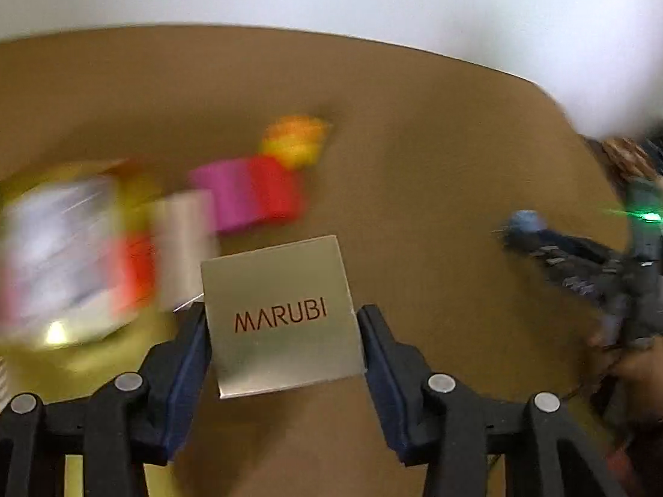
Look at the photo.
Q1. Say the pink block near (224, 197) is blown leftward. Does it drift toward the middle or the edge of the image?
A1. The edge

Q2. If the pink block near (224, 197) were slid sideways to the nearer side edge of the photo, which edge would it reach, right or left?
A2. Left

